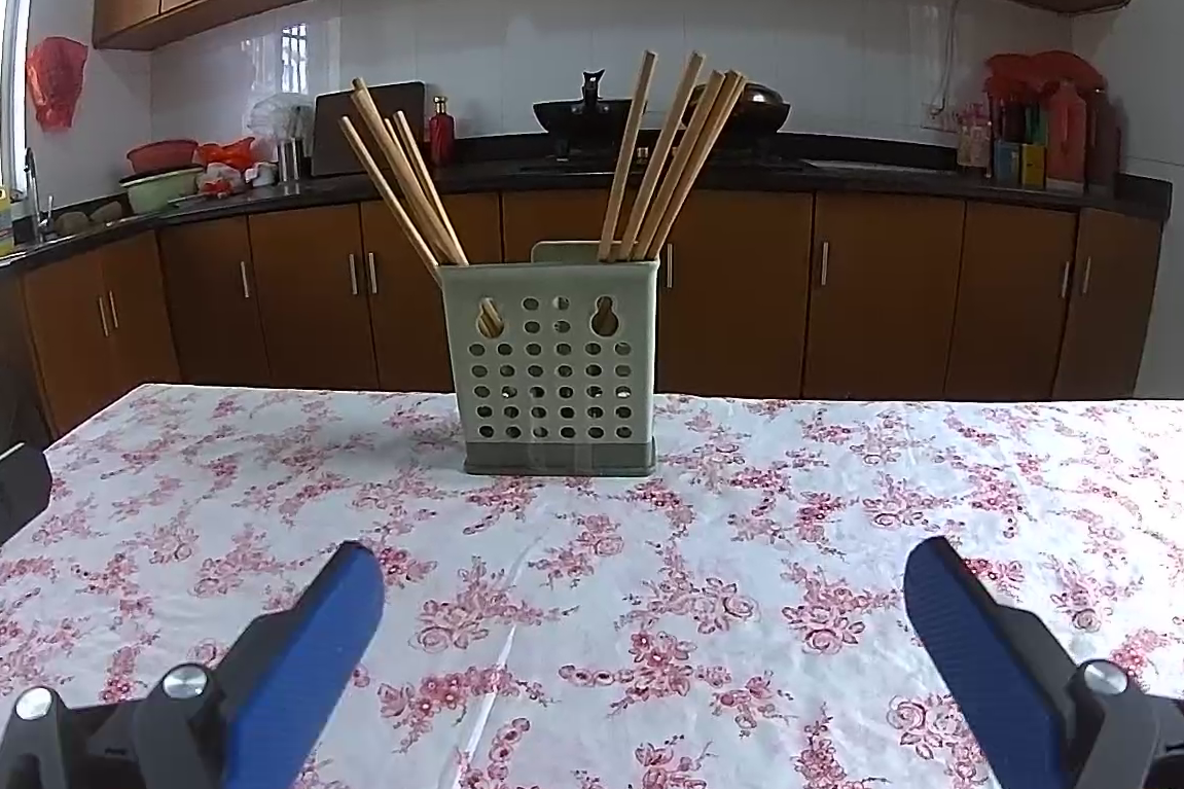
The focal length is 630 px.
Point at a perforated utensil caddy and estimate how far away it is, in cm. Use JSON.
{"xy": [553, 395], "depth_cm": 39.1}
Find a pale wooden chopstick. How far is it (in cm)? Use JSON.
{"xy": [610, 223], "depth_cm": 34.8}
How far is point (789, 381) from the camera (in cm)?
159.7
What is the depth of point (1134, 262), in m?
1.436
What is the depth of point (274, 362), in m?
1.597
